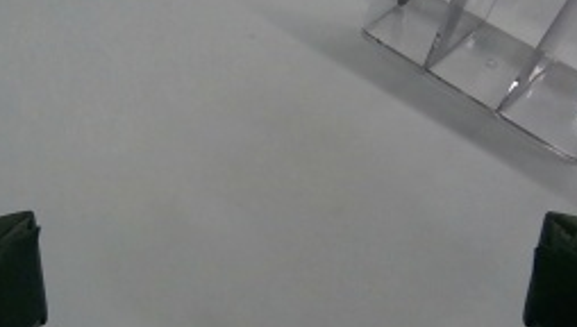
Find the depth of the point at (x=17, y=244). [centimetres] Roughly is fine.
It's roughly 7 centimetres from the lens.
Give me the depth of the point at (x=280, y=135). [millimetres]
It's about 236 millimetres away.
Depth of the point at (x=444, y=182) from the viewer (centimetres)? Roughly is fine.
The depth is 23 centimetres.
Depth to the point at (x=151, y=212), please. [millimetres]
Around 205 millimetres.
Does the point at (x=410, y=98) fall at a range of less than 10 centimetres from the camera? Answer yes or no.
No
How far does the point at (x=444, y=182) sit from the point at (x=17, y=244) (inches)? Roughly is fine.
About 7 inches, straight-line.
